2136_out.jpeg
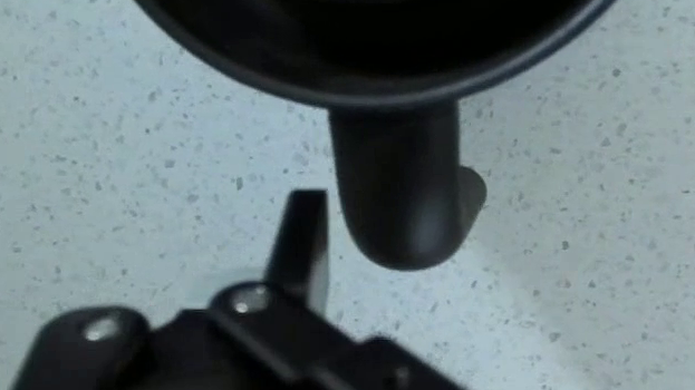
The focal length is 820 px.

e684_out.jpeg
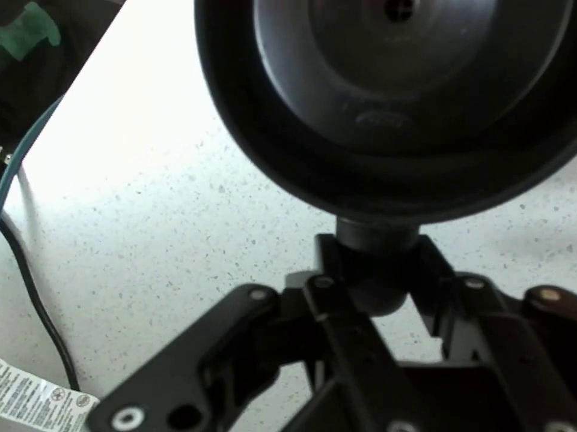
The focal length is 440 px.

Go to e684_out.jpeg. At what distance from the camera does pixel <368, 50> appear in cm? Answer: 13.4 cm.
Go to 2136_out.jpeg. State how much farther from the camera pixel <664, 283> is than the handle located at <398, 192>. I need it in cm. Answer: 15.0 cm.
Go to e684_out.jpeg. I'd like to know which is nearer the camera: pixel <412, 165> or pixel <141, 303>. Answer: Pixel <412, 165>.
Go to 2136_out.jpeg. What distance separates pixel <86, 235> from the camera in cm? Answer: 38.6 cm.
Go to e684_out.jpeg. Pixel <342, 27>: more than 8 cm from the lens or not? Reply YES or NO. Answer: YES.
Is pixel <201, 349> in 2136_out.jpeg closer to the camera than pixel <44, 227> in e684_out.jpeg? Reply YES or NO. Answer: YES.
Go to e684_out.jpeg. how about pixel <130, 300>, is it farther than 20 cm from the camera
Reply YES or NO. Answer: YES.
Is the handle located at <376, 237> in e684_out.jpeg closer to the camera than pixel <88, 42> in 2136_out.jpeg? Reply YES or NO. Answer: YES.
